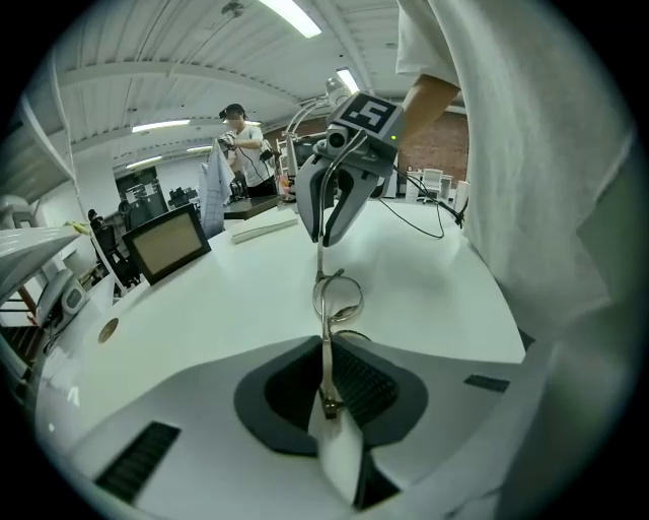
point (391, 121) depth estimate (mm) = 127
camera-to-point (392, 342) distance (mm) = 115
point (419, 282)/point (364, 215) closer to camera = point (419, 282)
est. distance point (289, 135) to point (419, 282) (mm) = 507
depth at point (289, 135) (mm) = 386
